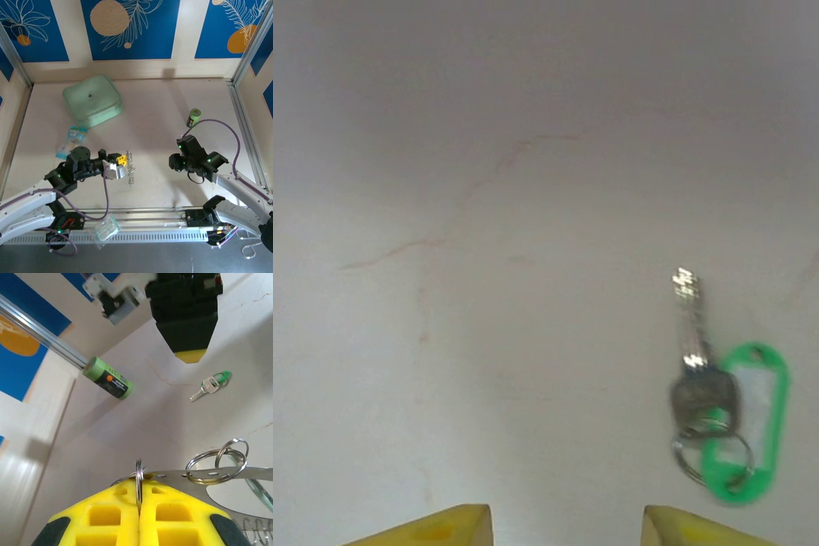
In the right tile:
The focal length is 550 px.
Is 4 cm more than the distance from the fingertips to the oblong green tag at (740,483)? no
